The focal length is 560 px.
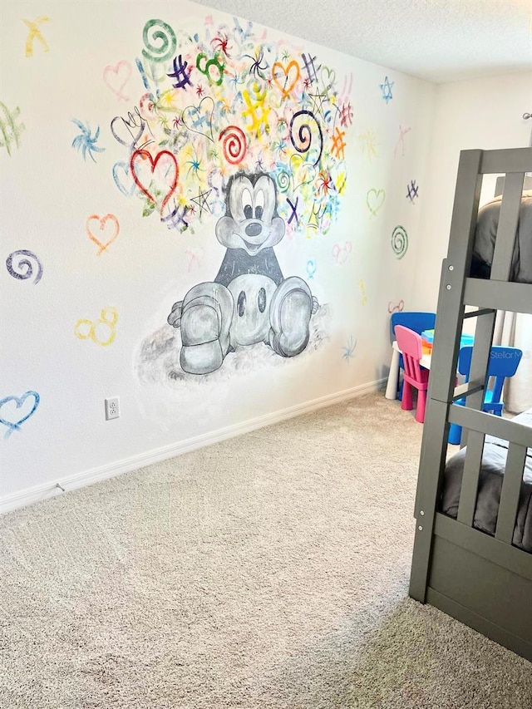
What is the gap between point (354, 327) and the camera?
150 inches

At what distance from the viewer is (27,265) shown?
2.29 meters

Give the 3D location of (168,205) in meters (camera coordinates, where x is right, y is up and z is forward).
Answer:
(-0.46, 0.71, 2.67)

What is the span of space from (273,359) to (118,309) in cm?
106

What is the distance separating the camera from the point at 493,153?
1604 millimetres

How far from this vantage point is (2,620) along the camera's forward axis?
5.90ft

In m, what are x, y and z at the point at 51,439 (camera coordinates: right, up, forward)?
(-0.96, -0.38, 2.51)

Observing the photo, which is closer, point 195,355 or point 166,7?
point 166,7

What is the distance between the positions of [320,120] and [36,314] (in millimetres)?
1920

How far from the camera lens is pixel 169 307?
2.79m

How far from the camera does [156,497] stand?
2.56m

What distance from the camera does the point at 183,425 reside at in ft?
9.85

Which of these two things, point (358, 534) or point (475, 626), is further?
point (358, 534)

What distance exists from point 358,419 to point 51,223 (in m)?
2.13

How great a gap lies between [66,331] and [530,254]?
185cm

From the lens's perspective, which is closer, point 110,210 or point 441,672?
point 441,672

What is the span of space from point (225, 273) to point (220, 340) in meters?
0.36

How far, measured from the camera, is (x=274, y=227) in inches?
124

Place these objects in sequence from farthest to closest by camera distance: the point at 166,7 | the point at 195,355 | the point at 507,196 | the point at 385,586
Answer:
the point at 195,355 > the point at 166,7 > the point at 385,586 > the point at 507,196

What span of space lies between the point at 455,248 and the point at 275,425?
1921 mm

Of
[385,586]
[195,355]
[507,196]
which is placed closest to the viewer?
[507,196]

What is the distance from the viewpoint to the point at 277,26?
2807 millimetres

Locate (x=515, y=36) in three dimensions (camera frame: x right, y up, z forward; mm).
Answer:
(1230, 1563, 2771)
